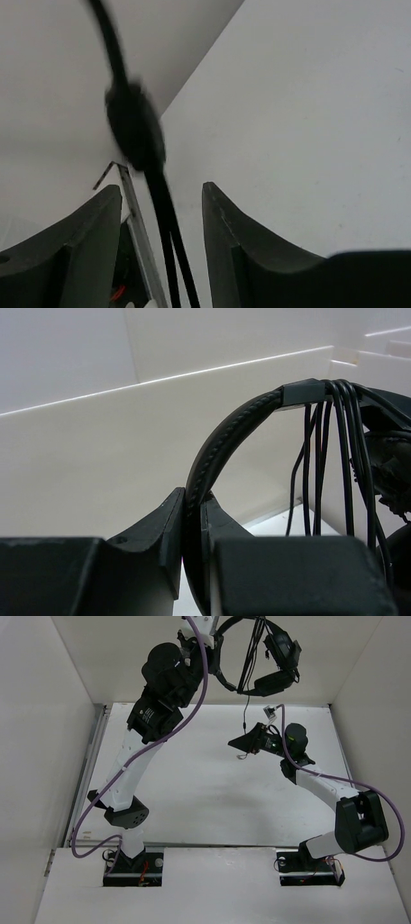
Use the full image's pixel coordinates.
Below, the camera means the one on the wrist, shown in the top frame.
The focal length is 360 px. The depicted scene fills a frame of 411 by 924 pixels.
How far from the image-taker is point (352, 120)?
409mm

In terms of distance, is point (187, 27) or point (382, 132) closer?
point (382, 132)

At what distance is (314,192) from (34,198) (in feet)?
2.26

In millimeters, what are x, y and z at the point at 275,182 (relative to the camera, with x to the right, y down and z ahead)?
(87, 35, 458)

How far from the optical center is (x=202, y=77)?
0.70 m

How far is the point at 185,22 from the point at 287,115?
15.84 inches

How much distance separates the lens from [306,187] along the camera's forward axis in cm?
41.9

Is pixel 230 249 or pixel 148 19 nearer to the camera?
pixel 230 249

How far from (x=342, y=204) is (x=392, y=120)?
0.10m

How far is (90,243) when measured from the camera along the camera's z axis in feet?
0.29

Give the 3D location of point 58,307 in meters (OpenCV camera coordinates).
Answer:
(-0.028, 0.029, 0.066)

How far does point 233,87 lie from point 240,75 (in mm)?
22

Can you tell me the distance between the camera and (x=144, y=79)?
2.637 feet

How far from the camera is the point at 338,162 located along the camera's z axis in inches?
15.82

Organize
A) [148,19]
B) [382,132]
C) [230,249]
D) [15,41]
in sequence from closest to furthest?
[230,249], [382,132], [15,41], [148,19]

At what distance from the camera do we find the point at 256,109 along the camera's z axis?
54.2 cm

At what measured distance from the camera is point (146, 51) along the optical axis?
772 millimetres

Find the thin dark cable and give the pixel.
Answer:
[129,120]
